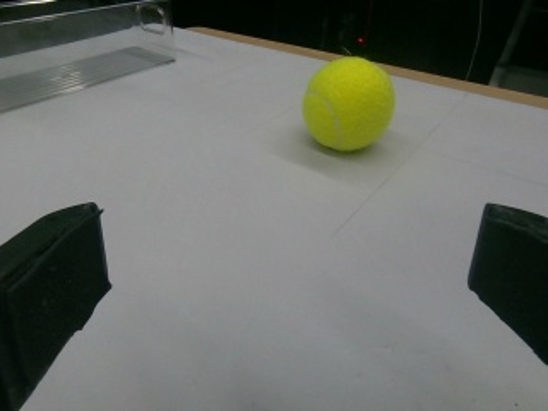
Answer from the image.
**Question:** Camera distance of the point at (507,274), in mm?
**Answer:** 84 mm

**Question:** What distance is the point at (480,274) from the camera at, in mm?
**Answer:** 91 mm

**Question:** How far is the point at (422,387) away from the point at (362,124), in mm?
**Answer:** 166 mm

**Question:** Between the point at (422,387) and the point at (362,124), which is at greater depth?
**Answer:** the point at (362,124)

**Question:** How far into the scene is the point at (17,153), counting from the camera, in mm?
**Answer:** 275 mm

**Question:** Which one's further back, the point at (64,149) or the point at (512,38)?
**Answer:** the point at (512,38)

**Question:** From the point at (512,38), how far is the point at (64,149), in mm?
**Answer:** 1562 mm

